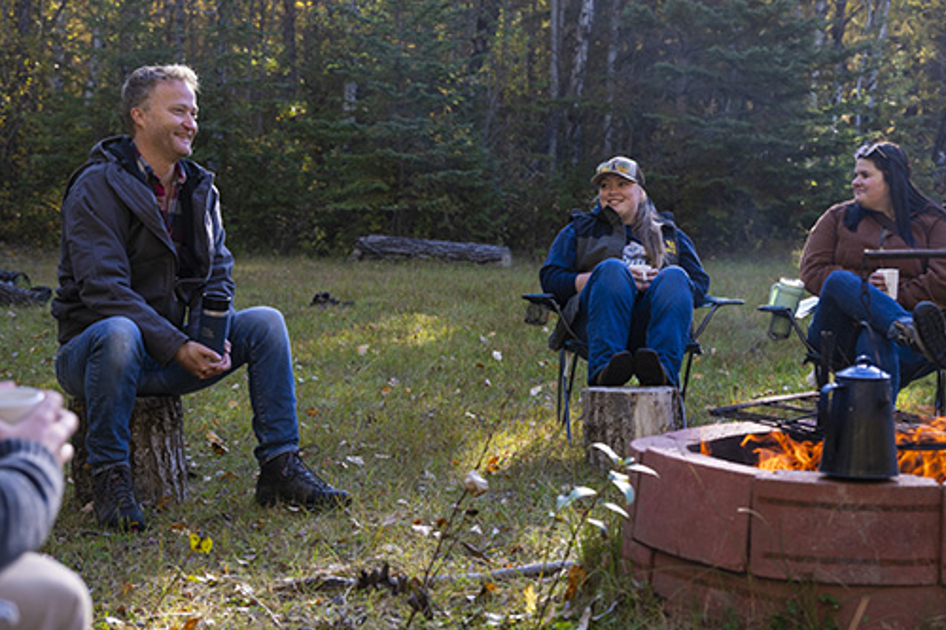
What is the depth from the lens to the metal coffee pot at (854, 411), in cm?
254.5
